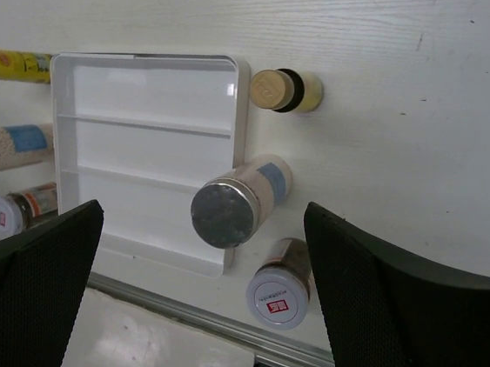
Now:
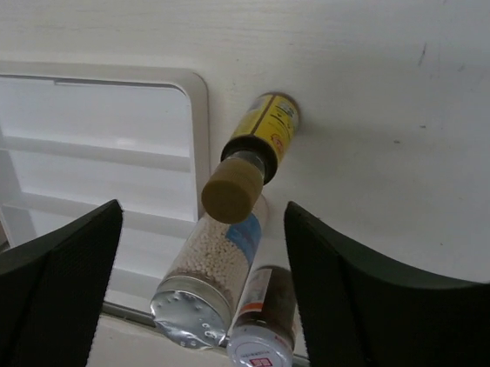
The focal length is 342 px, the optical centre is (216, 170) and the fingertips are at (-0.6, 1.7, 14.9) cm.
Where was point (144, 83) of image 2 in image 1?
[205, 55]
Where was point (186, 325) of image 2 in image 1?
[223, 216]
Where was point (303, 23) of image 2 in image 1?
[328, 20]
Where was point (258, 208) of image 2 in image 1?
[284, 169]
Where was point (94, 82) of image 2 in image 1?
[165, 55]
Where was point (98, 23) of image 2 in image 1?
[172, 22]
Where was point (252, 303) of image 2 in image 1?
[274, 257]
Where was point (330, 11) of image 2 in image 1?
[348, 11]
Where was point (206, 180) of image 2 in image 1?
[242, 153]
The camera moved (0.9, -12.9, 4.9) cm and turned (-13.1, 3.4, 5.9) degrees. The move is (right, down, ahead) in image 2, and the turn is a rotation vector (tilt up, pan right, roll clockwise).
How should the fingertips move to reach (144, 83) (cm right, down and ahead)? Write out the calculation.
Match in image 1: (205, 55)
Lens distortion: small
With the camera's turn undone = (205, 55) rotated by (13.1, -3.4, -5.9) degrees = (165, -39)
Shift in y = -39 - 83 = -122 px
Pixels from centre = -39 - 170 = -209 px
Depth = (focal length * move down - pixels from centre * move ahead) / shift = (342 * (-12.9) - (-209) * 4.9) / (-122) = (-4411.8 - (-1024.1)) / (-122) = -3387.7 / (-122) = 27.8 cm
Right of the camera = (x - centre x) * depth / focal length = (144 - 216) * 27.8 / 342 = -5.9 cm
Down from the camera = (y - centre y) * depth / focal length = (83 - 170) * 27.8 / 342 = -7.1 cm
Offset = (right, down, depth) - fingertips = (-5.9, -7.1, 27.8) - (-0.6, 1.7, 14.9) = (-5.3, -8.8, 12.9) cm
Would the fingertips close on that exact spot? no
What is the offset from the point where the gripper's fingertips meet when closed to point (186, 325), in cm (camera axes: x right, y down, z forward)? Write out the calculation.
Match in image 1: (223, 216)
Lens distortion: small
With the camera's turn undone = (223, 216) rotated by (13.1, -3.4, -5.9) degrees = (203, 138)
Shift in y = 138 - 325 = -187 px
Pixels from centre = 138 - 170 = -32 px
Depth = (focal length * move down - pixels from centre * move ahead) / shift = (342 * (-12.9) - (-32) * 4.9) / (-187) = (-4411.8 - (-156.8)) / (-187) = -4255 / (-187) = 22.8 cm
Right of the camera = (x - centre x) * depth / focal length = (186 - 216) * 22.8 / 342 = -2.0 cm
Down from the camera = (y - centre y) * depth / focal length = (325 - 170) * 22.8 / 342 = 10.3 cm
Offset = (right, down, depth) - fingertips = (-2.0, 10.3, 22.8) - (-0.6, 1.7, 14.9) = (-1.4, 8.6, 7.9) cm
Would the fingertips close on that exact spot? no
